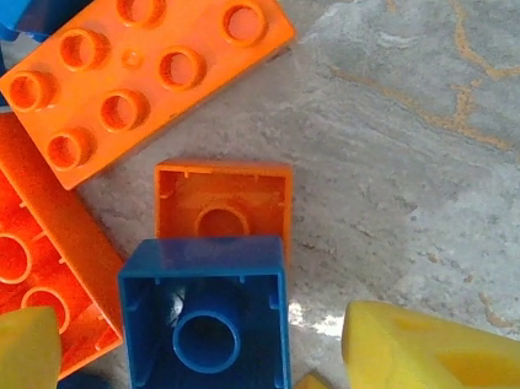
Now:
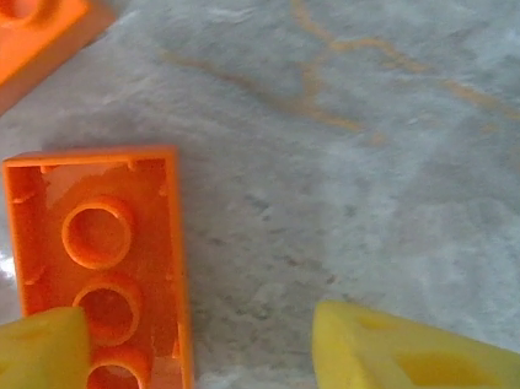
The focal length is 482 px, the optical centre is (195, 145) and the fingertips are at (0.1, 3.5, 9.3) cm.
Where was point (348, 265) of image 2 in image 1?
[486, 268]
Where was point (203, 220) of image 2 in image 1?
[355, 214]
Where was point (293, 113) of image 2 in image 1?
[447, 129]
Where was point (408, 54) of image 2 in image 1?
out of view
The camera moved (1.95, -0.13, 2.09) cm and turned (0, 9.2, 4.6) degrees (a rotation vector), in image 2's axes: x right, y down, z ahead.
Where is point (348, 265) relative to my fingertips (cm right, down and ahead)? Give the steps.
Match in image 1: (486, 268)
Lens distortion: small
Corrected for the turn = (486, 268) rotated by (0, -9.2, -4.6) degrees = (397, 239)
Parallax in x = 397 - 348 = 49 px
Pixels from centre = 397 - 195 = 202 px
Depth = (focal length · move right - pixels from centre · move ahead) / parallax = (482 · 1.95 - 202 · 2.09) / 49 = (939.9 - 422.18) / 49 = 517.72 / 49 = 10.6 cm
Right of the camera = (x - centre x) · depth / focal length = (348 - 195) · 10.6 / 482 = 3.4 cm
Down from the camera = (y - centre y) · depth / focal length = (265 - 145) · 10.6 / 482 = 2.6 cm
Offset = (right, down, depth) - fingertips = (3.4, 2.6, 10.6) - (0.1, 3.5, 9.3) = (3.3, -0.9, 1.3) cm
Between the fingers? no
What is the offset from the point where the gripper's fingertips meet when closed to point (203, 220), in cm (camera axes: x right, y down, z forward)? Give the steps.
Match in image 1: (355, 214)
Lens distortion: small
Corrected for the turn = (355, 214) rotated by (0, -9.2, -4.6) degrees = (278, 202)
Parallax in x = 278 - 203 = 75 px
Pixels from centre = 278 - 195 = 83 px
Depth = (focal length · move right - pixels from centre · move ahead) / parallax = (482 · 1.95 - 83 · 2.09) / 75 = (939.9 - 173.47) / 75 = 766.43 / 75 = 10.2 cm
Right of the camera = (x - centre x) · depth / focal length = (203 - 195) · 10.2 / 482 = 0.2 cm
Down from the camera = (y - centre y) · depth / focal length = (220 - 145) · 10.2 / 482 = 1.6 cm
Offset = (right, down, depth) - fingertips = (0.2, 1.6, 10.2) - (0.1, 3.5, 9.3) = (0.1, -1.9, 0.9) cm
Between the fingers? no
